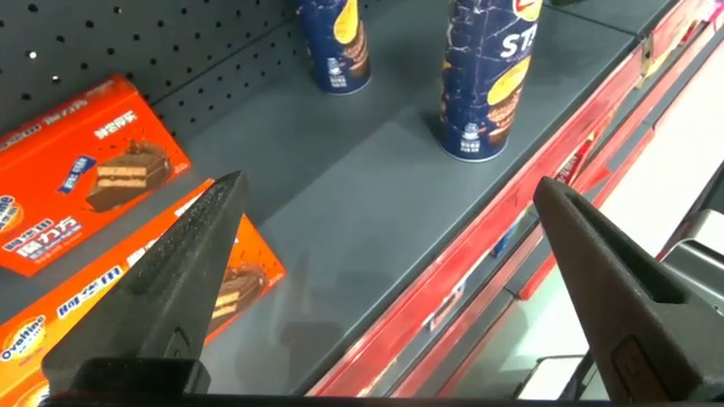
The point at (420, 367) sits 0.67 m from the camera.
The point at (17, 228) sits 0.31 m from the camera.
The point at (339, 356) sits 0.27 m from the camera.
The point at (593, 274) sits 0.10 m from the camera.
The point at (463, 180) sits 0.34 m from the camera.
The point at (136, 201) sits 0.37 m from the camera.
